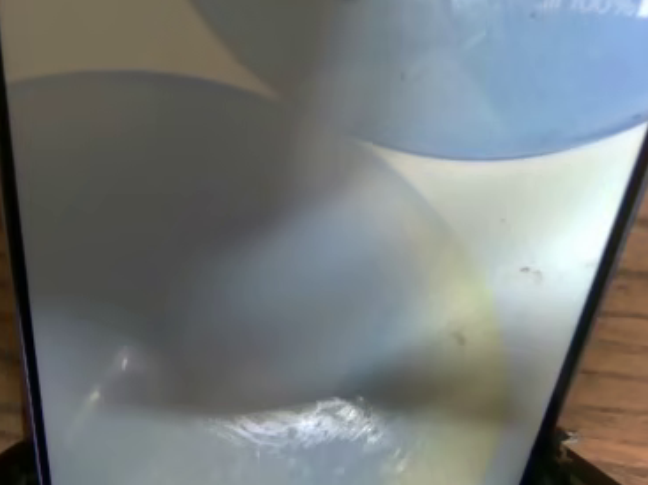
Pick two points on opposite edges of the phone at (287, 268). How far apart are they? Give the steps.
Real span ≈ 7.5 cm
Edge pixels: (13, 268), (610, 268)
Span in the image = 610 − 13 = 597 px
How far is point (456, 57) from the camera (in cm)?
6.0
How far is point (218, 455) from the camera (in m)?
0.083
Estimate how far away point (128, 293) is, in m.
0.072
